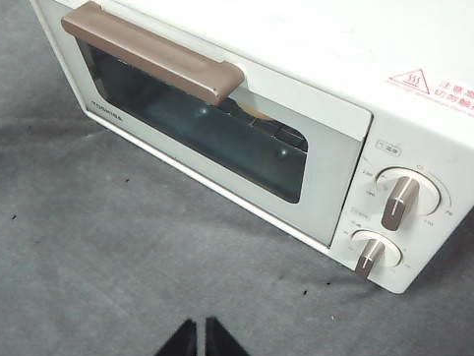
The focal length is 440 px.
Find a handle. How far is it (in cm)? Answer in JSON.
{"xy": [208, 80], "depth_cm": 26.3}
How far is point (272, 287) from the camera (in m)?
0.396
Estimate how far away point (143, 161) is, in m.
0.481
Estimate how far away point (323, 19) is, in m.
0.258
